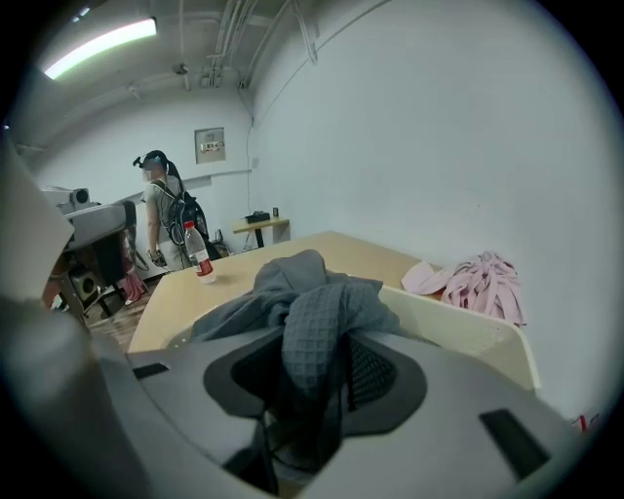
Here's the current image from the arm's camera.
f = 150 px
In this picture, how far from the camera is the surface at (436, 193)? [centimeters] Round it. 45 cm.
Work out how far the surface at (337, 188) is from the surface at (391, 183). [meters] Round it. 0.37 m.
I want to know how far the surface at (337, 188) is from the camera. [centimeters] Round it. 89 cm.
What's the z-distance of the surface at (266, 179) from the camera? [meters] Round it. 1.92 m.
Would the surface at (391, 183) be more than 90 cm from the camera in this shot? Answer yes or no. No.
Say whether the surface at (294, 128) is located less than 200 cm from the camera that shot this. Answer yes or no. Yes.
